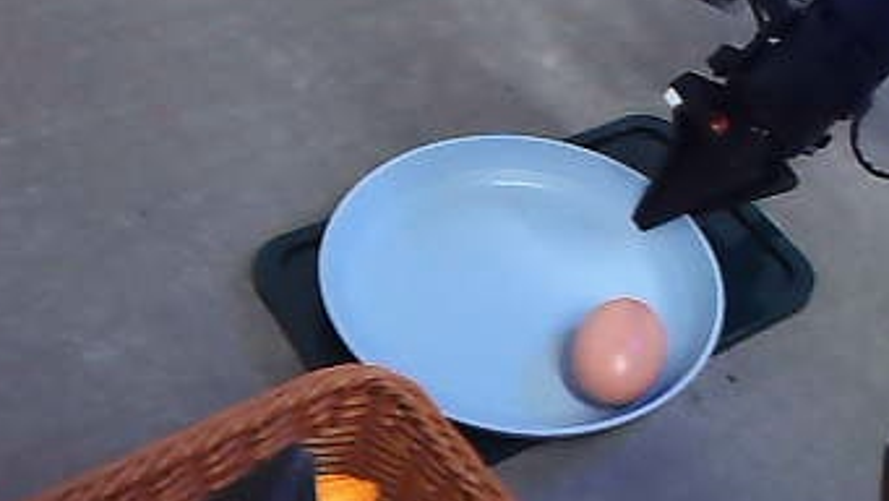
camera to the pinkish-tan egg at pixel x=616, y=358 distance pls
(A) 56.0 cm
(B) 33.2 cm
A
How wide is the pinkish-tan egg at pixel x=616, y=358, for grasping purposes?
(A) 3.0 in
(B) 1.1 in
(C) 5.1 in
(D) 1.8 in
D
